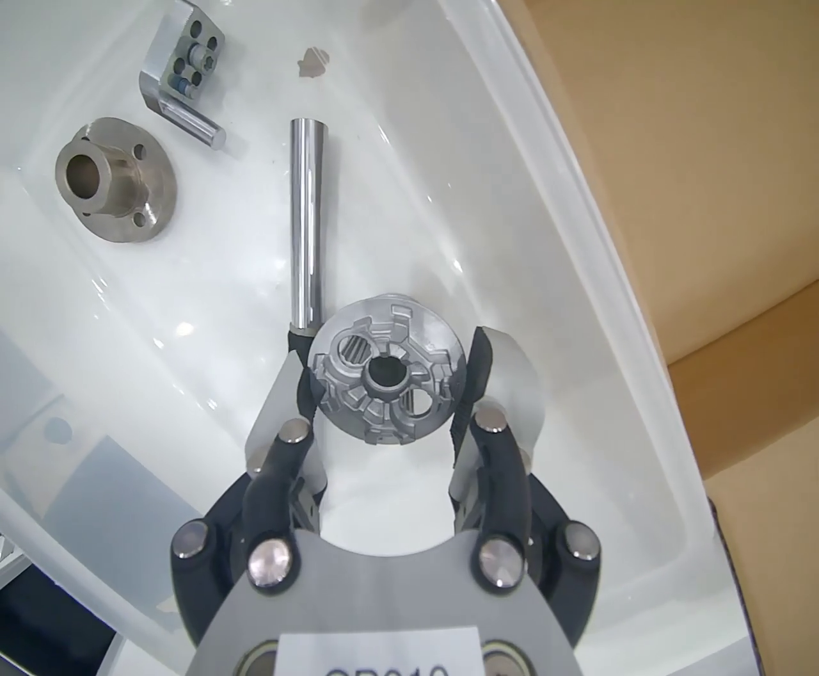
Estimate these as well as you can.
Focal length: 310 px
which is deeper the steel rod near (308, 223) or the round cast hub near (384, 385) Comparing how far the steel rod near (308, 223) and the round cast hub near (384, 385) are from the camera, the farther is the steel rod.
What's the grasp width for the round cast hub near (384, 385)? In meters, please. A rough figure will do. Side to side, the width of the round cast hub near (384, 385) is about 0.06 meters.
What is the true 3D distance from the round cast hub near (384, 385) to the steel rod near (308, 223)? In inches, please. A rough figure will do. The steel rod near (308, 223) lies at a distance from the round cast hub near (384, 385) of about 3 inches.
